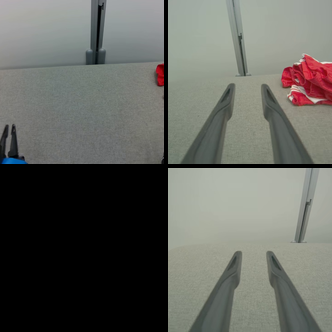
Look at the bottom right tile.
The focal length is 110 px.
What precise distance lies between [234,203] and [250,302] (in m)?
0.61

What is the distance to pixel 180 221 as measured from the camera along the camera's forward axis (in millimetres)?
778

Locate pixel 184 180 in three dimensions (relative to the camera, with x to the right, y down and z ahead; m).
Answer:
(-0.374, -0.402, 0.640)

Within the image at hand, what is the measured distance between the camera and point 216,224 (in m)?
0.77

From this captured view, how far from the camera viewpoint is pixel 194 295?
245 mm

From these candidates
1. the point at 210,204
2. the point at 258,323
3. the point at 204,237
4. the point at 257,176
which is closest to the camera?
the point at 258,323

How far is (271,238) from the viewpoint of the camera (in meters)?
0.77

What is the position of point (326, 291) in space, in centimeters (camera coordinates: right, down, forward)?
(16.2, 8.8, 22.9)

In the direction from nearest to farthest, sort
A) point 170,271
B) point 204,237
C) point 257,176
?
point 170,271, point 257,176, point 204,237

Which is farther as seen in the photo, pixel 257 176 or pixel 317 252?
pixel 257 176

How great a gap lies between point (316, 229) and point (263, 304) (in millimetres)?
692

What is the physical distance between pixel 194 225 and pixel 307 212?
753 millimetres

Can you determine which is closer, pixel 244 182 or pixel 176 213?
pixel 244 182

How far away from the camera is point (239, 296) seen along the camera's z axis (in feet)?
0.76

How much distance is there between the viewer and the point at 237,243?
1.567 ft

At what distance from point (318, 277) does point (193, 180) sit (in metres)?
0.77

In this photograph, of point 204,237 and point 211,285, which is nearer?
point 211,285

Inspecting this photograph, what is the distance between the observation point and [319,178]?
0.56 metres

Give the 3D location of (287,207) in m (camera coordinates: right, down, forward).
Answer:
(0.226, -0.260, 0.657)

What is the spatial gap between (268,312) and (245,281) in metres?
0.09

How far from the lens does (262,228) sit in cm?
74.5

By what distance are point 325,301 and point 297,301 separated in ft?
0.67

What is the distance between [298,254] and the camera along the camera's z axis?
35.9cm
